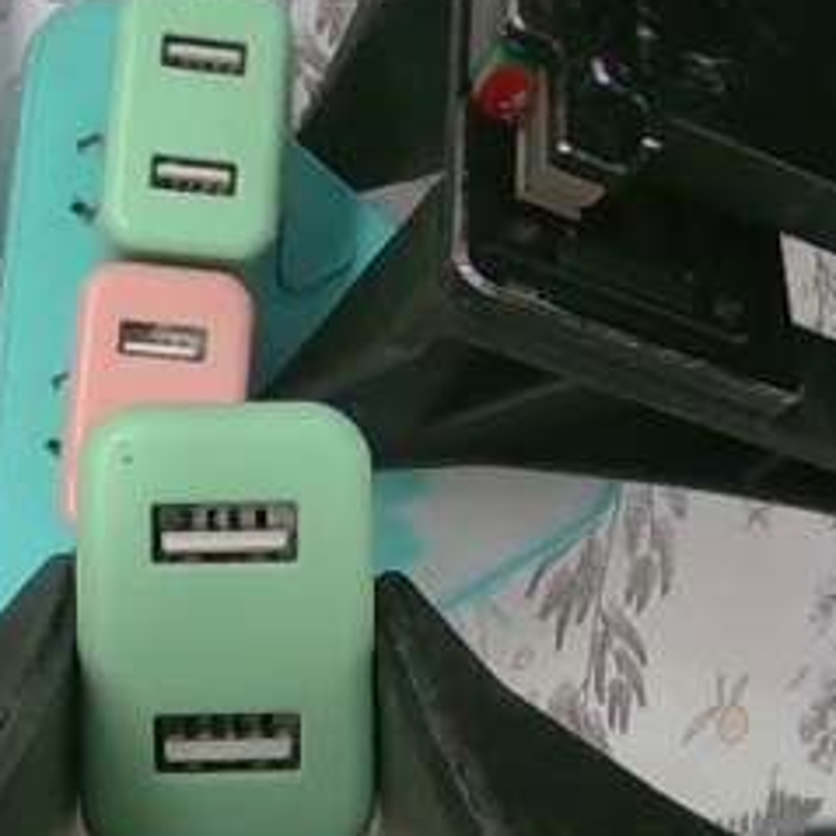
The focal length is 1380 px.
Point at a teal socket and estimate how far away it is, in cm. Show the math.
Pixel: (225, 557)
Opposite edges: (78, 634), (372, 634)
Size in pixels = 372 - 78 = 294 px
Actual size ≈ 2.5 cm
Depth = focal length × actual size / size in pixels = 1380 × 2.5 / 294 = 11.7 cm
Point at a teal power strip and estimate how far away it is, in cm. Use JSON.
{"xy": [334, 232], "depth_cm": 24.8}
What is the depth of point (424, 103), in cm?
25.8
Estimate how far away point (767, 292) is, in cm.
18.2
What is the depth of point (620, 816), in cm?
8.3
